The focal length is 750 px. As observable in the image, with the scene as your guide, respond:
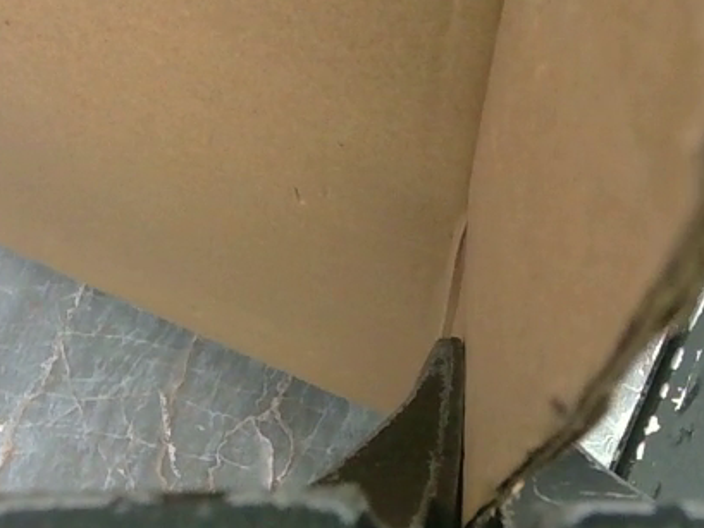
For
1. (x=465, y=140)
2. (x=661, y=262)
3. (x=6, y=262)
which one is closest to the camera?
(x=661, y=262)

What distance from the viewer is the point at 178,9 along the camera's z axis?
131 mm

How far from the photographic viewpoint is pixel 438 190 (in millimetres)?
137

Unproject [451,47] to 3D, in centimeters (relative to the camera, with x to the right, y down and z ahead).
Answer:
(1.5, -3.2, 10.8)

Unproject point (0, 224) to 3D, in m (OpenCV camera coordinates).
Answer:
(-0.124, -0.014, 0.292)

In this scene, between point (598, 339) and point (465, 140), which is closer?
point (598, 339)

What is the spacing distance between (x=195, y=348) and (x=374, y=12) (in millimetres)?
220

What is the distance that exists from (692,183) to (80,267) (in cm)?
28.3

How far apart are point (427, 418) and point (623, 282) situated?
5.7 cm

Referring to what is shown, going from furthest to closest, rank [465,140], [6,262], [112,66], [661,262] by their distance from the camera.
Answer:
[6,262]
[112,66]
[465,140]
[661,262]

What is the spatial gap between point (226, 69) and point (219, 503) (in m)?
0.113

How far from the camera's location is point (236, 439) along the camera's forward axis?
0.971ft

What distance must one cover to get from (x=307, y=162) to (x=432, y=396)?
0.194 feet

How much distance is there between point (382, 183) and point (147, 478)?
7.56 inches

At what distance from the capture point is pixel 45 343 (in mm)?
307

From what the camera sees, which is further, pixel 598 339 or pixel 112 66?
pixel 112 66

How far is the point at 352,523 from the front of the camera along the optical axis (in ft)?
0.120

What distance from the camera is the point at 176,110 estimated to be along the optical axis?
0.158 meters

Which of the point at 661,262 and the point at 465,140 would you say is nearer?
the point at 661,262

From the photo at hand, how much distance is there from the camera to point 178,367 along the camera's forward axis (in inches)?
12.01

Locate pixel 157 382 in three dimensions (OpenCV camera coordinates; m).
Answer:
(-0.073, 0.046, 0.303)

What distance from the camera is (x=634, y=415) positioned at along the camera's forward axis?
0.303 metres

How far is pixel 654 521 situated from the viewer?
3.1cm
